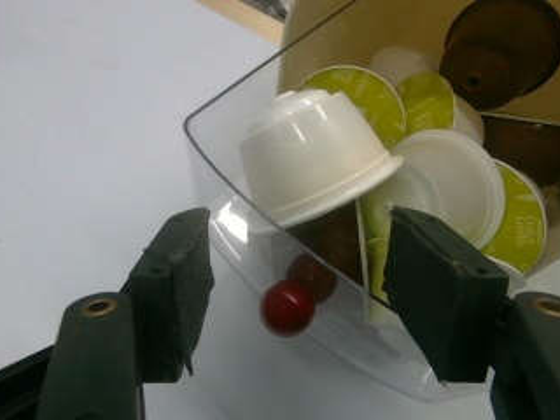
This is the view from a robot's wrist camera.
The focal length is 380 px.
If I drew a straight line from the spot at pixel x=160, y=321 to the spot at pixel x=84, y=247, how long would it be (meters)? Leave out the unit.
0.21

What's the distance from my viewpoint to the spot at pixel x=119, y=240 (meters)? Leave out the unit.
0.26

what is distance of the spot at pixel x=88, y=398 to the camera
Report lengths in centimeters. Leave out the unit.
5

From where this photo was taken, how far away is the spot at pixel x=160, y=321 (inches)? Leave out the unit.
3

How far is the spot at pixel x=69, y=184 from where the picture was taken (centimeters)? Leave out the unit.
28

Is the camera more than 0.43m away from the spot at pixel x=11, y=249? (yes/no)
no

